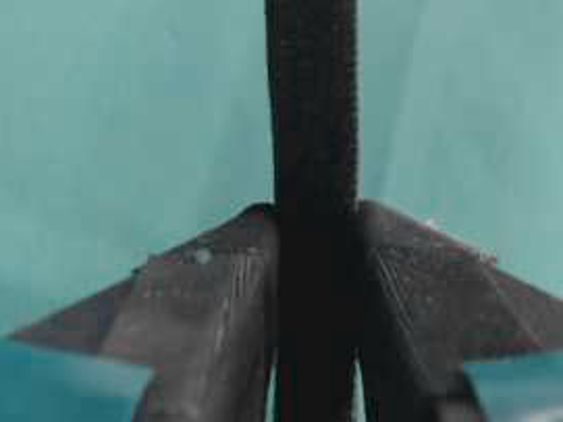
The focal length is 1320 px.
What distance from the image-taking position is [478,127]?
50.1cm

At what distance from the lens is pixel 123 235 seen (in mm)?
390

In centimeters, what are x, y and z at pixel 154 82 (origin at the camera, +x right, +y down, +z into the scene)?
(-4.1, -4.2, 43.0)

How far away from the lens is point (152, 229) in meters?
0.396

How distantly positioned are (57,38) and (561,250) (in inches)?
7.87

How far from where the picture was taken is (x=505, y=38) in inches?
21.26

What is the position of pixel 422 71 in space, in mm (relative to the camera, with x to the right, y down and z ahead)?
(54, -53, 501)

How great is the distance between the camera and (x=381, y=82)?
48.6 centimetres

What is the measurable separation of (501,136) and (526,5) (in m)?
0.082

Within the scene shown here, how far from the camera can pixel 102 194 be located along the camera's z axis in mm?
395

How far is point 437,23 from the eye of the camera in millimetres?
521

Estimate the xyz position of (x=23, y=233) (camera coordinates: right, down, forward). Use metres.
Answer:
(-0.073, 0.006, 0.374)

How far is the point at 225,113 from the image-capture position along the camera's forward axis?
1.435 feet

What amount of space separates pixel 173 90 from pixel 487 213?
0.124 m

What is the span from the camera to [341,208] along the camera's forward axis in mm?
148
